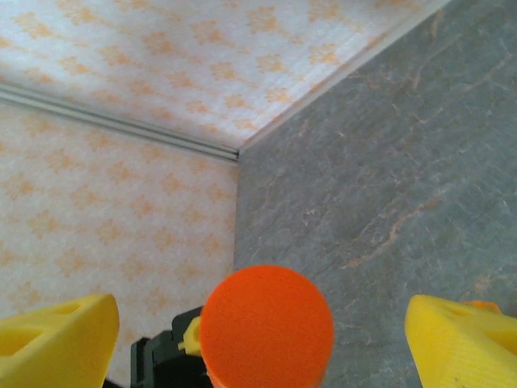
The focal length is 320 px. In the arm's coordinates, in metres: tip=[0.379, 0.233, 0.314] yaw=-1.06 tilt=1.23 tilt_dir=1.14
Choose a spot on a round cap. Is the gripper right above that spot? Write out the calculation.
Round cap: pixel (266, 323)
Where the gripper would land: right of the image
Error right in the image ≈ -0.025 m
Error up in the image ≈ -0.003 m
Image right, in the arm's axes = (cos(yaw), sin(yaw)) = (cos(-1.06), sin(-1.06)) = (0.489, -0.872)
Image up, in the arm's axes = (-sin(yaw), cos(yaw)) = (0.872, 0.489)
Move = error right · image right + error up · image up = -0.025 · (0.489, -0.872) + (-0.003) · (0.872, 0.489) = (-0.015, 0.020) m
Goal = tip + move = (0.379, 0.233) + (-0.015, 0.020) = (0.364, 0.253) m
Distance to move = √((-0.015)² + 0.020²) = 0.025 m
Lined up (within 0.02 m)? 0.025 ≥ 0.02, so no
